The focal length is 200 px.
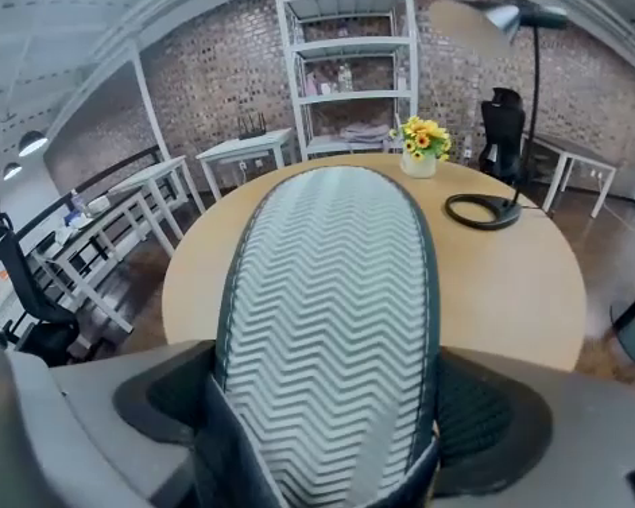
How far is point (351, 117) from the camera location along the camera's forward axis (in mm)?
2100

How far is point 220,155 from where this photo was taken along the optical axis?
162.1 cm

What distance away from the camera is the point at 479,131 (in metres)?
1.905

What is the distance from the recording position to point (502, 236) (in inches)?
14.13

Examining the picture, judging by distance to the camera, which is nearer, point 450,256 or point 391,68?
point 450,256

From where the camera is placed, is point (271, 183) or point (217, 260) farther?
point (271, 183)

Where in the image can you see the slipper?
[326,298]

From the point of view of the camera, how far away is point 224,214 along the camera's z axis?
58.6 centimetres

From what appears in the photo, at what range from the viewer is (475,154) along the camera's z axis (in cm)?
209.5

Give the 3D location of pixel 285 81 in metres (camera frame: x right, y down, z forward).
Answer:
(-0.385, -1.978, 1.896)

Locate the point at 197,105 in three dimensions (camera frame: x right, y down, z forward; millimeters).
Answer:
(-1626, -1974, 2134)

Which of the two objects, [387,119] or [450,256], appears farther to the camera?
[387,119]

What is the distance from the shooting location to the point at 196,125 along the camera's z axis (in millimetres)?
2322

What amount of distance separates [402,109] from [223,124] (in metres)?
2.273

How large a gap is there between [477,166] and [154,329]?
12.730 feet

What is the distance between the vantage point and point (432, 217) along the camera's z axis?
443mm

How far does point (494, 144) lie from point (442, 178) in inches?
69.68

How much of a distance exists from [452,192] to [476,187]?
0.114m
